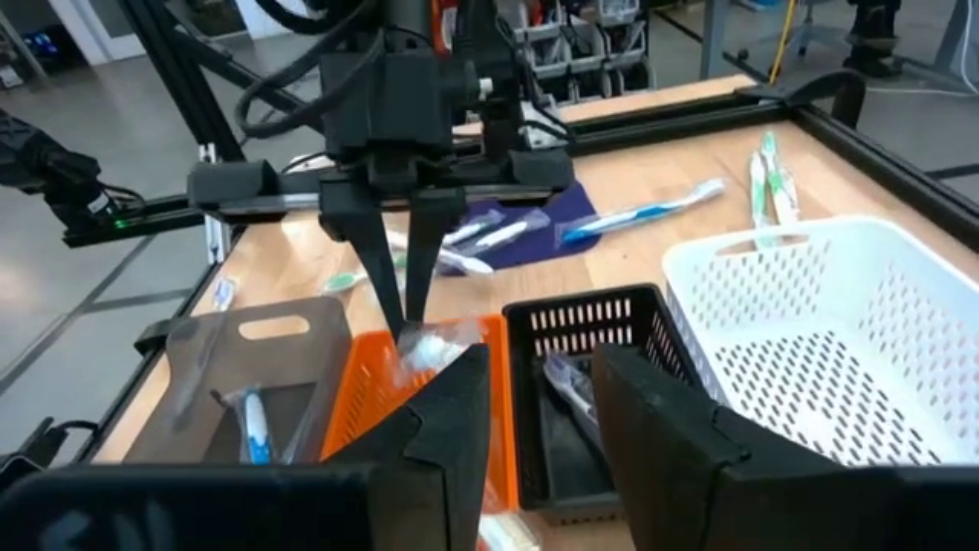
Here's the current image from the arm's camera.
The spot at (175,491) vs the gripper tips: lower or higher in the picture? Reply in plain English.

In the picture, the spot at (175,491) appears lower than the gripper tips.

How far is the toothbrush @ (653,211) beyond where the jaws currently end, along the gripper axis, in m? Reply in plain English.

The toothbrush @ (653,211) lies ahead of the gripper tips, along the gripper axis, by 0.401 m.

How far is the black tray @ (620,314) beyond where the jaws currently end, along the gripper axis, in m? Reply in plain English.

The black tray @ (620,314) lies ahead of the gripper tips, along the gripper axis, by 0.235 m.

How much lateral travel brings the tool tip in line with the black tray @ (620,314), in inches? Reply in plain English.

Seen from the wrist camera, the black tray @ (620,314) is offset from the fingertips by 3.3 in right.

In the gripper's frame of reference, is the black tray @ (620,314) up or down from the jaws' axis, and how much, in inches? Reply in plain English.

For the arm to point straight at the black tray @ (620,314), its up/down shift in the end effector's frame is 3.9 in down.

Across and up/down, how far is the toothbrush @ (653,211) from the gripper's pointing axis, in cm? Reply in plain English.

In gripper coordinates, pointing the fingers straight at the toothbrush @ (653,211) calls for a shift of 15.4 cm right and 5.9 cm down.

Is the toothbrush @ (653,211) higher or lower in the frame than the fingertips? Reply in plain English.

In the frame, the toothbrush @ (653,211) appears higher than the fingertips.

